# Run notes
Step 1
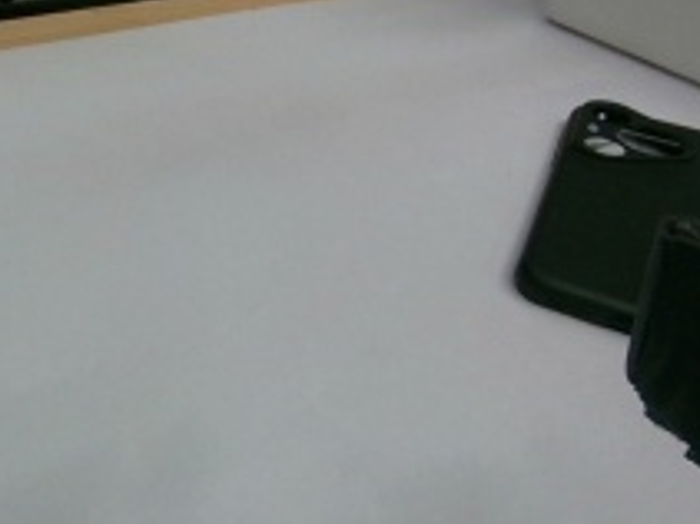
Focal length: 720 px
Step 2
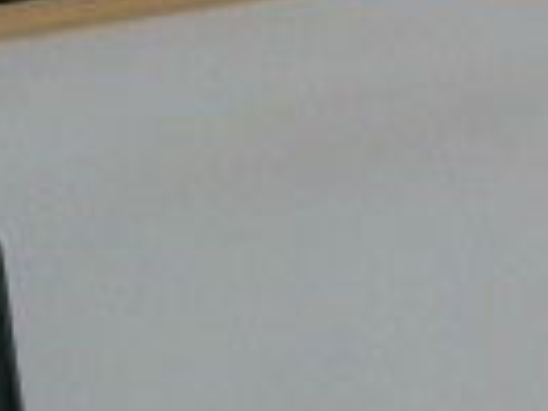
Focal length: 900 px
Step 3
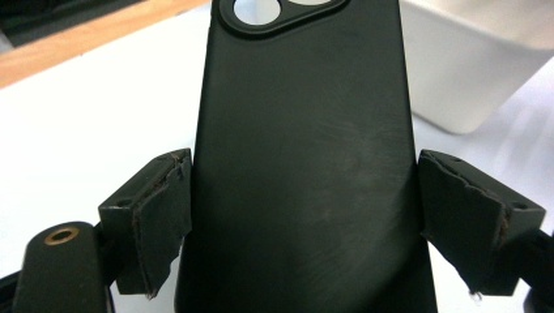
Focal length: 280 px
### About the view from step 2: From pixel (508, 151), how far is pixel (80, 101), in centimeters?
That's roughly 16.7 centimetres.

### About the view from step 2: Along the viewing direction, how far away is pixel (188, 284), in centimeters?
Pixel (188, 284) sits about 26.8 centimetres away.

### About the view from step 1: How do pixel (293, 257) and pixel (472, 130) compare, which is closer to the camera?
Pretty sure it's pixel (293, 257).

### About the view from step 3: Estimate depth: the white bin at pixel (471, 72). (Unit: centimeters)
21.2 centimetres or so.

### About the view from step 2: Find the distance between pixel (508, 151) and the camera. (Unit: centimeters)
32.6 centimetres.

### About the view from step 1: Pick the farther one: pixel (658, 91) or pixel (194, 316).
Pixel (658, 91) lies farther out.

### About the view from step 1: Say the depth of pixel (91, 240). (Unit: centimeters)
It's about 26.1 centimetres away.

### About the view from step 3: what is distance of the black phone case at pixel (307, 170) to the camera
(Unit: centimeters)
The black phone case at pixel (307, 170) sits about 8.8 centimetres away.

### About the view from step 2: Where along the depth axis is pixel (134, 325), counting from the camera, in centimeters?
25.3 centimetres or so.

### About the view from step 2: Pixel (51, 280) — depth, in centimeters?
It's roughly 27.1 centimetres from the lens.

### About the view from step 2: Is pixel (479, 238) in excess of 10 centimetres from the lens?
Yep.

